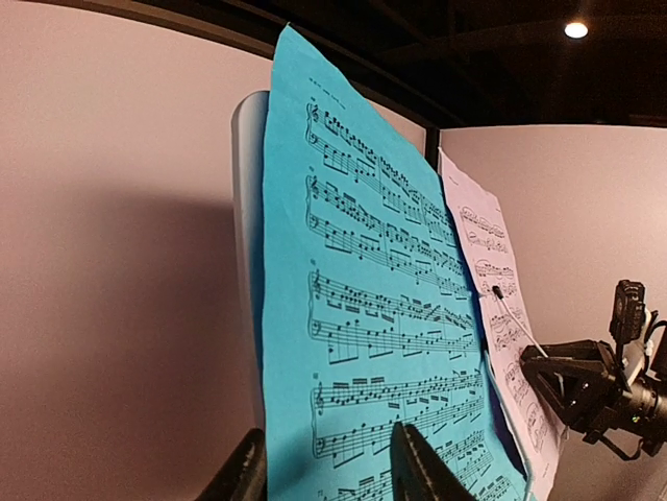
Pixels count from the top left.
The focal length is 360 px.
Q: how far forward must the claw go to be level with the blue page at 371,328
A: 5.7 cm
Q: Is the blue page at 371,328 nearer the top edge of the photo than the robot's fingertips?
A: Yes
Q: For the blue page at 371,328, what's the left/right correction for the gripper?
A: Right by 1.7 cm
